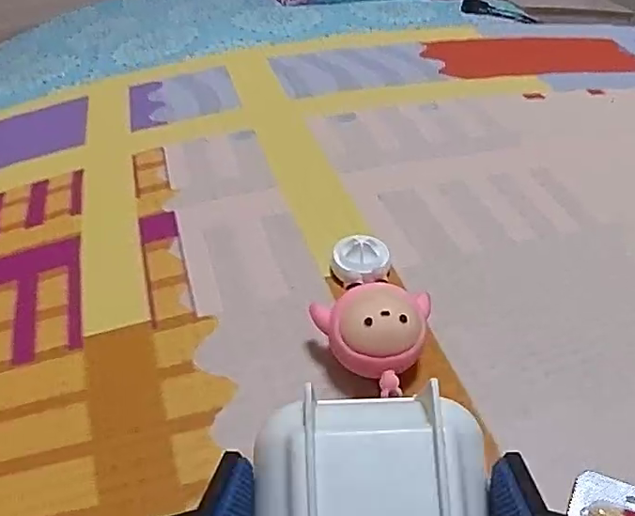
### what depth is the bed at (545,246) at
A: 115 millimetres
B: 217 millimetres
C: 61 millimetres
B

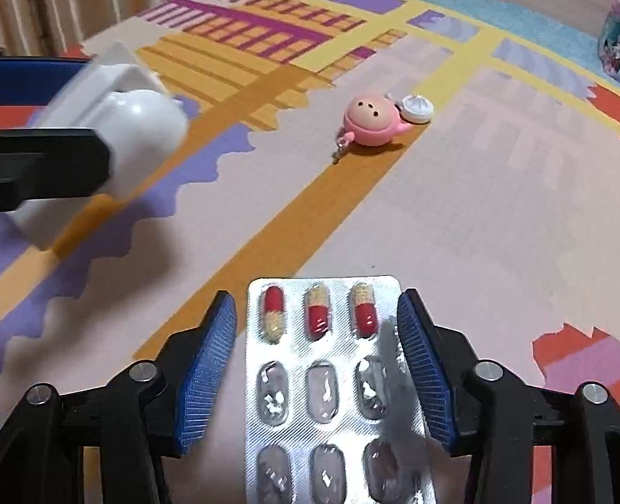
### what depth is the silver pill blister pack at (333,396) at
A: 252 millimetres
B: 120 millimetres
B

